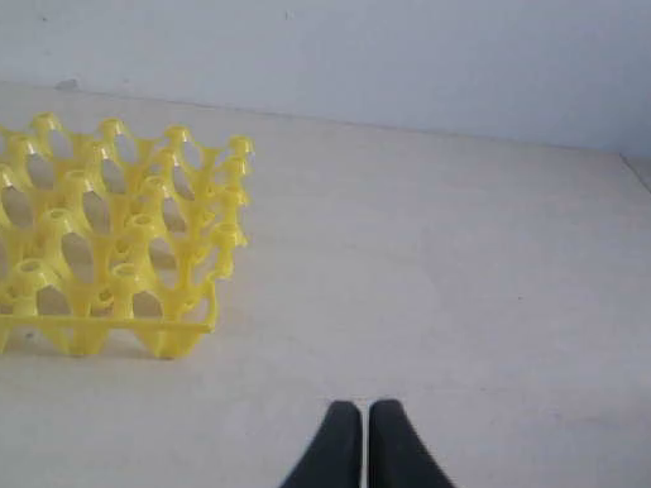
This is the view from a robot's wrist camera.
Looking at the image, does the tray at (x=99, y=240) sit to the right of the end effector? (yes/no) No.
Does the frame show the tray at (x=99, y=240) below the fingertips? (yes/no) No.
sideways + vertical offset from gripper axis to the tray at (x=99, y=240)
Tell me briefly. You'd move 6.9 inches left and 1.9 inches down.
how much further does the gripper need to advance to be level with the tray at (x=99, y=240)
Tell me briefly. Something like 11.4 inches.
